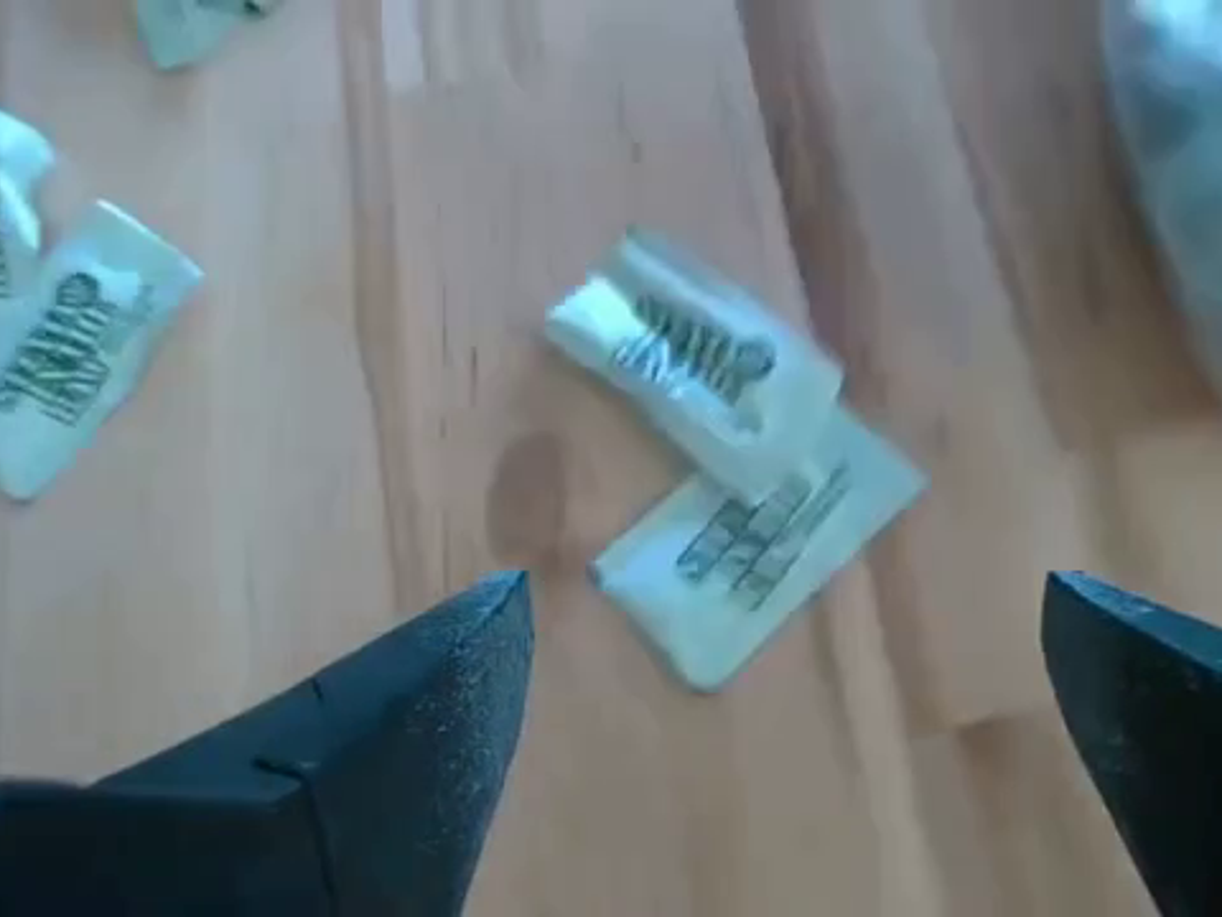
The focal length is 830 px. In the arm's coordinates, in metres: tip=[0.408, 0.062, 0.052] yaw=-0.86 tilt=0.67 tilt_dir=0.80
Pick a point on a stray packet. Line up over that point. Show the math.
Stray packet: pixel (21, 406)
Spot straight below the gripper: (790, 644)
Offset right in the picture ≈ -0.173 m
Offset up in the picture ≈ 0.054 m
Picture right, in the arm's axes = (cos(yaw), sin(yaw)) = (cos(-0.86), sin(-0.86)) = (0.652, -0.758)
Picture up, in the arm's axes = (-sin(yaw), cos(yaw)) = (0.758, 0.652)
Move = offset right × picture right + offset up × picture up = -0.173 × (0.652, -0.758) + 0.054 × (0.758, 0.652) = (-0.072, 0.166) m
Target = tip + move = (0.408, 0.062) + (-0.072, 0.166) = (0.336, 0.228) m
Length of the move = √((-0.072)² + 0.166²) = 0.181 m
Lined up before the move (within 0.02 m)? 0.181 ≥ 0.02, so no
